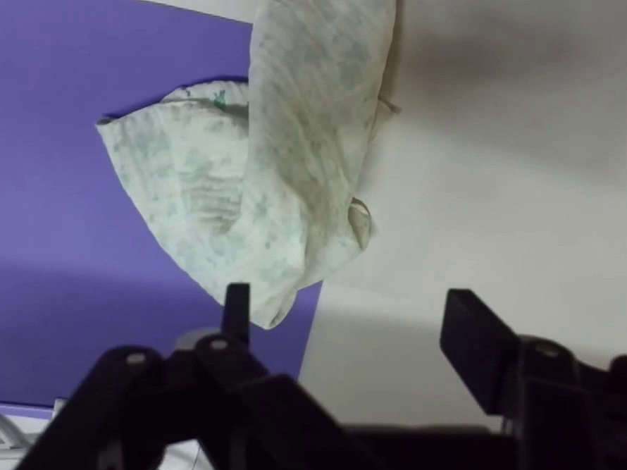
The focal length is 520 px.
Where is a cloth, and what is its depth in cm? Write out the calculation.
Pixel: (239, 156)
Endpoints: (159, 244), (381, 82)
Apparent span = √((381 − 159)² + (244 − 82)²) = 275 px
Real span ≈ 18.1 cm
Distance from the camera = focal length × real span ÷ apparent span = 520 × 18.1 ÷ 275 = 34.2 cm
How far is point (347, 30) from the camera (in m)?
0.306
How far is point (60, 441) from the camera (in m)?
0.089
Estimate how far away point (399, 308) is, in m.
0.413
